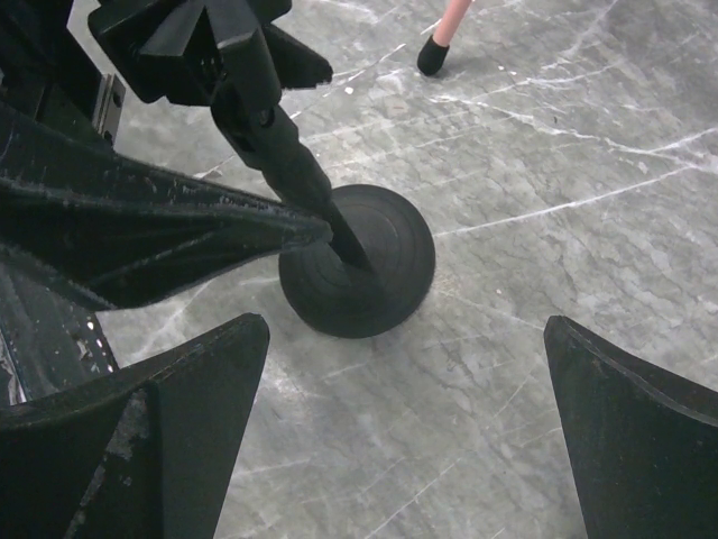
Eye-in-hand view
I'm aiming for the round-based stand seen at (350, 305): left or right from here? The answer is left.
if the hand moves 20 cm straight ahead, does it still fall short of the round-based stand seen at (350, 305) Nope
